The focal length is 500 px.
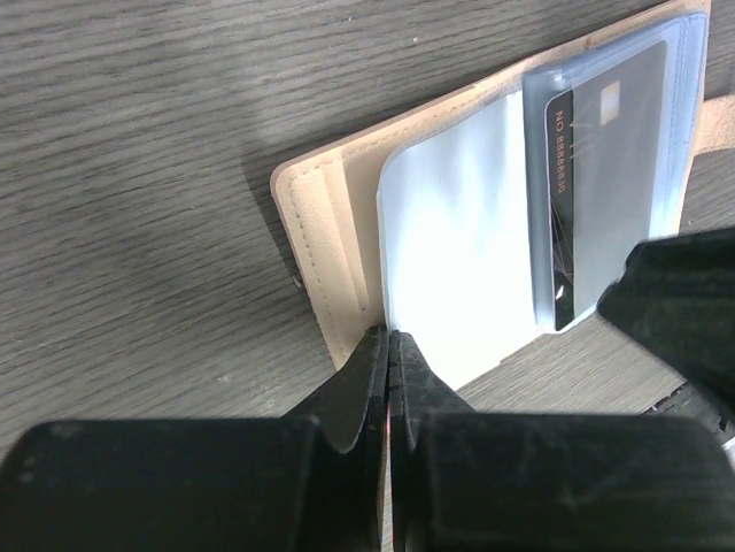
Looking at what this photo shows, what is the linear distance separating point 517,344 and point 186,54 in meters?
0.147

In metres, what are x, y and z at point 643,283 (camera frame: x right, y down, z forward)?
(0.079, 0.002, 0.137)

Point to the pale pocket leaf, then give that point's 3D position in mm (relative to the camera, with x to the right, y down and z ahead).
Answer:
[461, 253], at (29, -7, 150)

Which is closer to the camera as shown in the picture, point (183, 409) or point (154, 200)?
point (154, 200)

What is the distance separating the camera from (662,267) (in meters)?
0.142

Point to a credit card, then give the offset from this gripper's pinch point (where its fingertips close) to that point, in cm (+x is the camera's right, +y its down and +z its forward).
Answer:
(608, 174), offset (7.4, -5.2, 0.9)

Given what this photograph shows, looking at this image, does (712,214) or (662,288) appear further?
(712,214)

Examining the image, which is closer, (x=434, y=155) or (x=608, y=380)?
(x=434, y=155)

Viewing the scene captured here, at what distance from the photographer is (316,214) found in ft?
0.407

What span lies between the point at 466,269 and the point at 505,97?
51 millimetres

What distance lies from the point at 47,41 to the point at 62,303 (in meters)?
0.051

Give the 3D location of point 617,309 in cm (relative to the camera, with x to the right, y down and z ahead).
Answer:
(6.9, 0.9, 13.3)

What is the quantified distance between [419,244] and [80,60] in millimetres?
88

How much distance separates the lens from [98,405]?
0.399 ft

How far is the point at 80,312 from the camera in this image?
0.363 ft

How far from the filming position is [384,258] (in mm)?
138

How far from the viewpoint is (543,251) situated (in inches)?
6.33

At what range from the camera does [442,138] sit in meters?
0.131

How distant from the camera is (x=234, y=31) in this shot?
10.1cm
